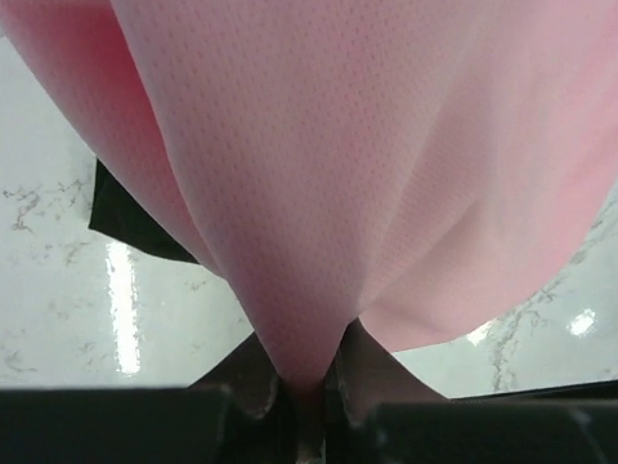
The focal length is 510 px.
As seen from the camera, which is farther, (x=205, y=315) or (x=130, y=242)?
(x=205, y=315)

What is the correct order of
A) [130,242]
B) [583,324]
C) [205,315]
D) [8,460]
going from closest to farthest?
[8,460] → [130,242] → [205,315] → [583,324]

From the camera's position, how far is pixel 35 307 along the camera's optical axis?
27.6 centimetres

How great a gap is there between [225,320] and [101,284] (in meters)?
0.078

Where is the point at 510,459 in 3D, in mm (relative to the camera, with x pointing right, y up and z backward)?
(13, -14, -31)

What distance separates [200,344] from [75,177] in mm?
140

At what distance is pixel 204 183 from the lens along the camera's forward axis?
0.310ft

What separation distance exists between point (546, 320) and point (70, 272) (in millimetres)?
344

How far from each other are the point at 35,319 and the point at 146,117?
0.227m

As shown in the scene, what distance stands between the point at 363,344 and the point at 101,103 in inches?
2.71

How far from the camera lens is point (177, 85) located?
0.089 meters

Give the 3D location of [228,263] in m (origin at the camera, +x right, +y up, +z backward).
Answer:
(-0.016, -0.006, -0.099)

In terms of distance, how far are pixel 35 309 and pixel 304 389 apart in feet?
0.826

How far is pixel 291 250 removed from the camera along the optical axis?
10.1 centimetres

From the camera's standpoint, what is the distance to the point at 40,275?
26.2cm

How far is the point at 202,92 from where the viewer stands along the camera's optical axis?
90mm

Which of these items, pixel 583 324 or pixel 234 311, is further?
pixel 583 324

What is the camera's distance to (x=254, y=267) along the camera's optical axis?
99 millimetres

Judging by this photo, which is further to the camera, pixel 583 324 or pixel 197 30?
pixel 583 324

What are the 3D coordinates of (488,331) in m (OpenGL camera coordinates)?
(0.140, -0.078, -0.389)

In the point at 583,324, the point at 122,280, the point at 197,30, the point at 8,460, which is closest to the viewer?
the point at 8,460

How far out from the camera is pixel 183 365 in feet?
1.098

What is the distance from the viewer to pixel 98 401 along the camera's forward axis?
1.34 inches
